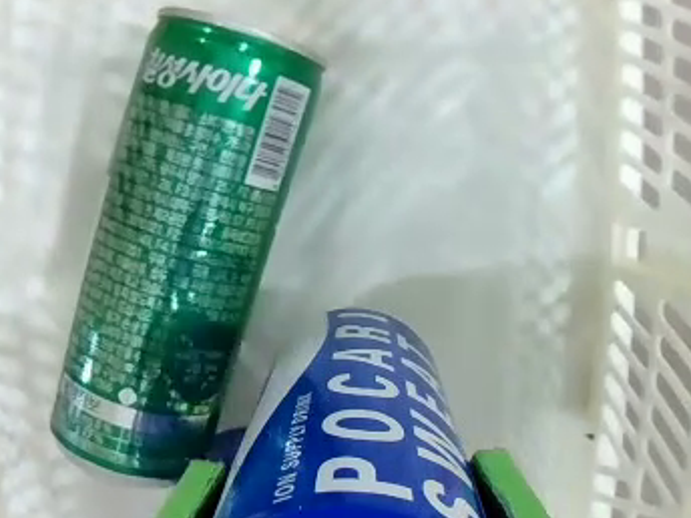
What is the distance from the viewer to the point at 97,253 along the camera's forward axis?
0.194m

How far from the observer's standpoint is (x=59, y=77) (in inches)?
8.74

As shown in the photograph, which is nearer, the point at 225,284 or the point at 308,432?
the point at 308,432

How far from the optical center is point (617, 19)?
22.7cm

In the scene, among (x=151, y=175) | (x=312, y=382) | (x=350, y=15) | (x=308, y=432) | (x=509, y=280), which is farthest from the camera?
(x=509, y=280)

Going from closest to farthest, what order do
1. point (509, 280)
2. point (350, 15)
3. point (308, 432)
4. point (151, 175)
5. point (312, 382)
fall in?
point (308, 432)
point (312, 382)
point (151, 175)
point (350, 15)
point (509, 280)

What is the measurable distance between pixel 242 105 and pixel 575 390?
0.530 feet

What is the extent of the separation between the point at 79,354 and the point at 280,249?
75 mm

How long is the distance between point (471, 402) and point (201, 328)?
4.26 inches

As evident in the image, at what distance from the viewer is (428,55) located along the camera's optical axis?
23.4 centimetres

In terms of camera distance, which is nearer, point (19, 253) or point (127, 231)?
point (127, 231)

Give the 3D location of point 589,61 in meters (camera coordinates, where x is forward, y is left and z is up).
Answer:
(0.240, -0.085, 0.070)

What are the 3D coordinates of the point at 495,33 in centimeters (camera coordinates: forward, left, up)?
(23.5, -5.0, 7.6)

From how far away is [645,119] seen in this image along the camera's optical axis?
216mm

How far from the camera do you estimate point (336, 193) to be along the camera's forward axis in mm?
238

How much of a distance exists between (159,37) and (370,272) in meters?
0.104

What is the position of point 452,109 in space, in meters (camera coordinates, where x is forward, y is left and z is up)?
(0.237, -0.036, 0.050)

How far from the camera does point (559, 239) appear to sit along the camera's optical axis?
0.815 feet

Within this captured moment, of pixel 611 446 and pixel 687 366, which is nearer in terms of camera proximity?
pixel 687 366

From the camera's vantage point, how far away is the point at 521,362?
0.836 ft

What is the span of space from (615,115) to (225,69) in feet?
0.438

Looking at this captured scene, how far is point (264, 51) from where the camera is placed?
182 mm

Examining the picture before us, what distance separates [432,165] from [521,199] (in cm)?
3.3
